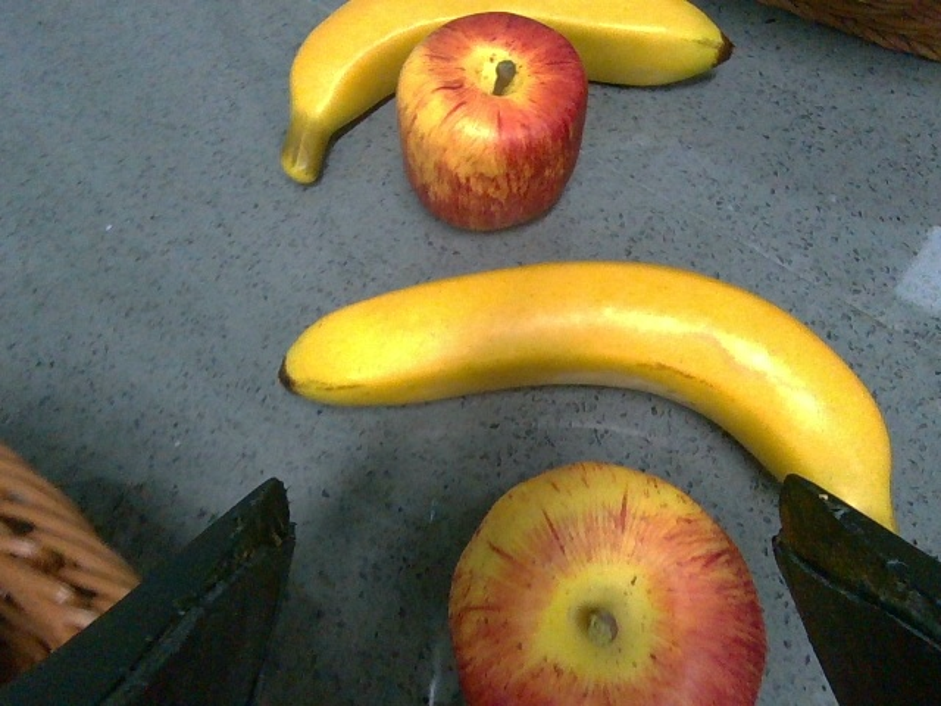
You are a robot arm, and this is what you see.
<question>In the camera's view, which way, right or left, should the banana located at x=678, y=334 be pushed to move it toward the gripper?</question>
<answer>left</answer>
<question>To push the wicker basket located at x=63, y=577 aside, should the gripper travel along the right or left part of the frame?</question>
<answer>left</answer>
<question>Which direction, left or right, would the banana travel in this view if relocated to the gripper's other side?</question>
<answer>left</answer>
<question>When adding a border on one side to centre the wicker basket located at x=63, y=577, which side is left without a border, left or right?</question>
<answer>right</answer>
